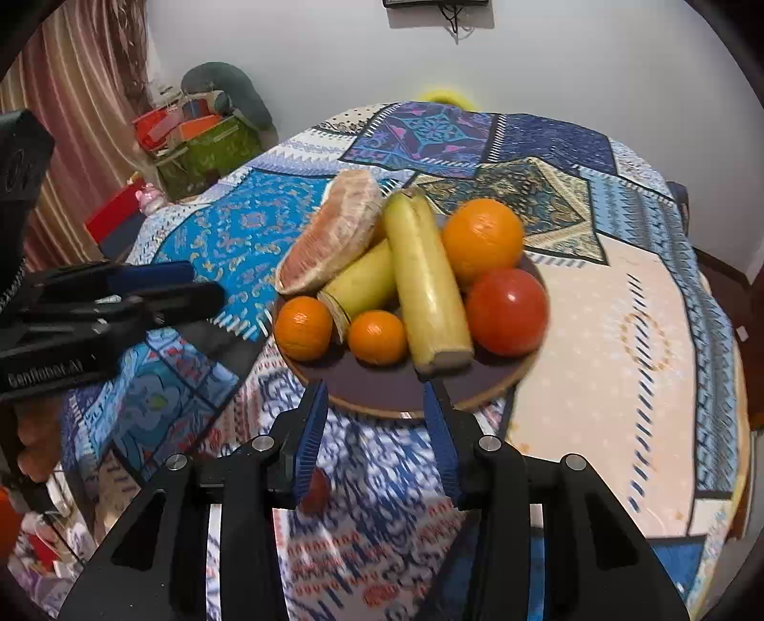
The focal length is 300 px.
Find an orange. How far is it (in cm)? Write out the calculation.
Pixel: (375, 335)
Opposite edges: (347, 337), (406, 337)
Span in the image = 406 - 347 = 59 px
Physical span: about 3.3 cm
Depth = focal length * physical span / span in the image = 300 * 3.3 / 59 = 16.8 cm
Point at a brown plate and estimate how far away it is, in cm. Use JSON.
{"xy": [377, 391], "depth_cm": 16.1}
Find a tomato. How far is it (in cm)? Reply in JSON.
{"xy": [507, 305], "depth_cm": 13.8}
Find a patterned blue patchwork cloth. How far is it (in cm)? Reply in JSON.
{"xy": [380, 551], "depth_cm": 11.4}
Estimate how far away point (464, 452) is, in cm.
7.3
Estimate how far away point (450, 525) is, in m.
0.118
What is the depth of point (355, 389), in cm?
16.2
